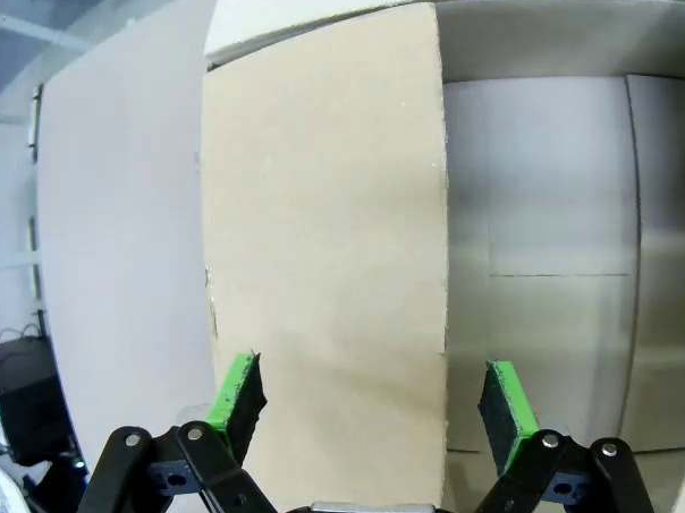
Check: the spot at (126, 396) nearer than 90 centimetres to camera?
Yes

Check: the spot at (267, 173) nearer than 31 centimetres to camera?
Yes

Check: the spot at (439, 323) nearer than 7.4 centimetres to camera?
No

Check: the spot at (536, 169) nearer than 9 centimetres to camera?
No

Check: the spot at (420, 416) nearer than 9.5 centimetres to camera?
No

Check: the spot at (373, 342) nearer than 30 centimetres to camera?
Yes

